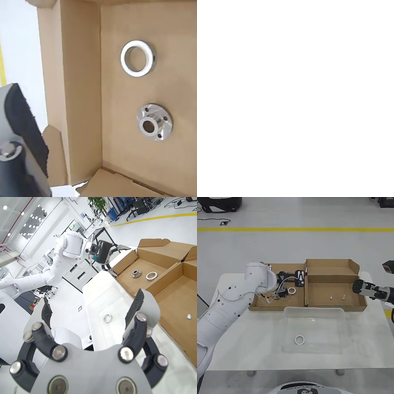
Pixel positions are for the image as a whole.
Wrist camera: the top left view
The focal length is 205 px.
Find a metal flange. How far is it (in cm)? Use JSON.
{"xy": [153, 122], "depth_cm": 27.9}
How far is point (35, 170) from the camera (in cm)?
8.1
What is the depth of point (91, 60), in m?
0.319
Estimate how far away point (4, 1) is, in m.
1.503
